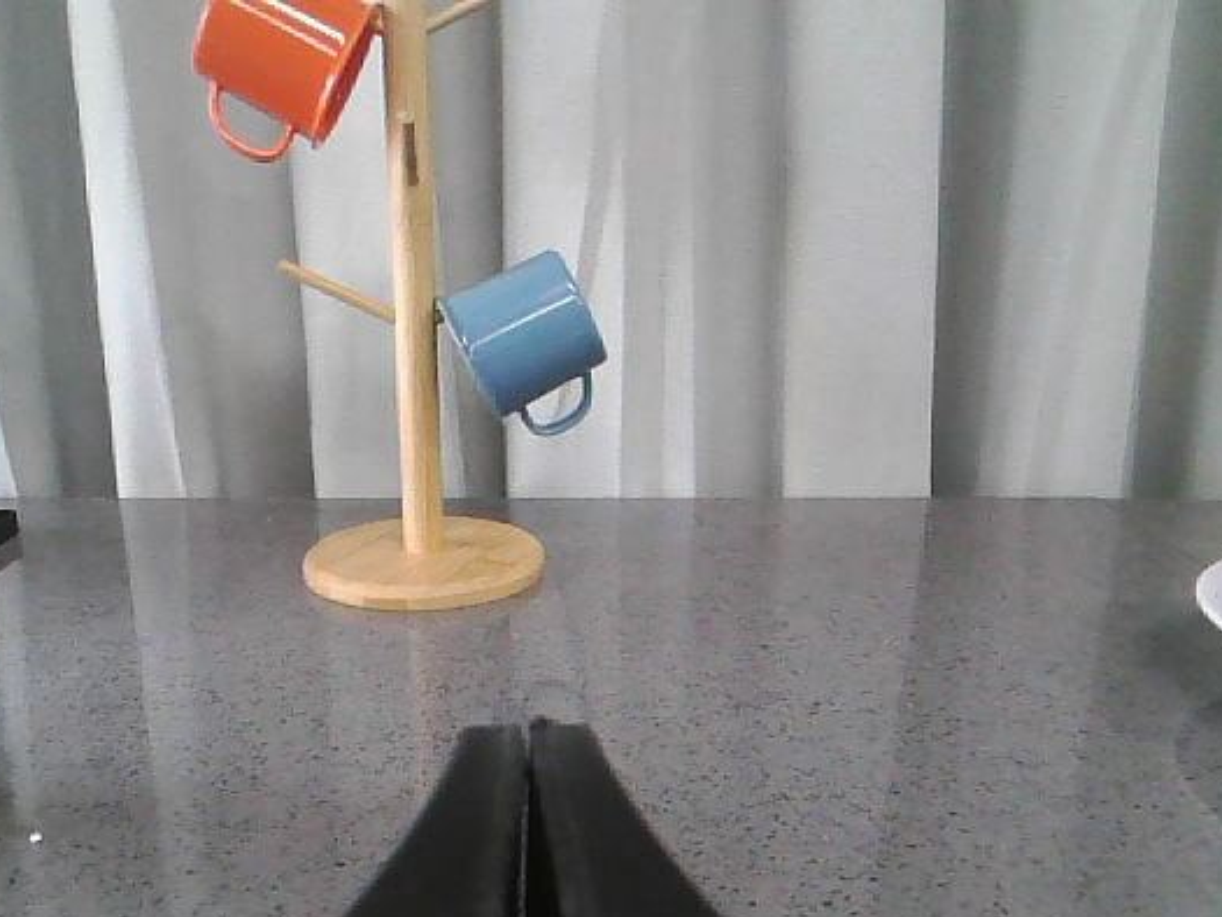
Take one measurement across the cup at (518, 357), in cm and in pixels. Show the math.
True size ~ 6.6 cm
Endpoints: (475, 379), (592, 320)
Size in pixels = sqrt((592 - 475)**2 + (379 - 320)**2) = 131 px
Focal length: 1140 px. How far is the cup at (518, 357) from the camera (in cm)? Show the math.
Depth = focal length * true size / size in pixels = 1140 * 6.6 / 131 = 57.4 cm
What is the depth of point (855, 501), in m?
0.729
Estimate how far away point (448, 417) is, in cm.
75.0
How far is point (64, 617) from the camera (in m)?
0.560
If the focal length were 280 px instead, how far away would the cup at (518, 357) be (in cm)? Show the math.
Depth = focal length * true size / size in pixels = 280 * 6.6 / 131 = 14.1 cm
